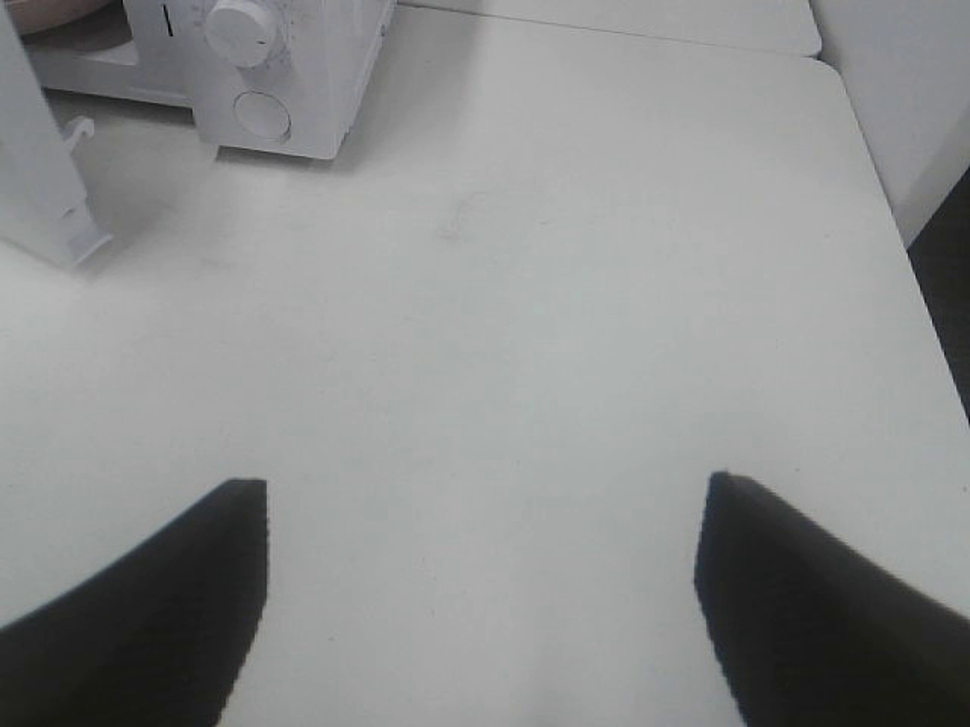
how far is the microwave @ <270, 74> off the gripper centerline, left or right? Reply in plain English.
Answer:
Estimate: 0.123m to the left.
Going 0.2m along the direction the fingers point: short of the round button @ <264, 117> still?
Answer:
Yes.
Left/right offset of the round button @ <264, 117> with respect to the end effector? Reply in plain English.
Answer:
Roughly 0.133m to the left.
How far must you still advance to be level with the microwave @ <270, 74>? Reply in plain English.
Answer:
The microwave @ <270, 74>: 0.392m.
From the hand camera, give the microwave @ <270, 74>'s vertical offset from the gripper centerline. Reply in plain English.
Answer:
That's 0.055m up, gripper frame.
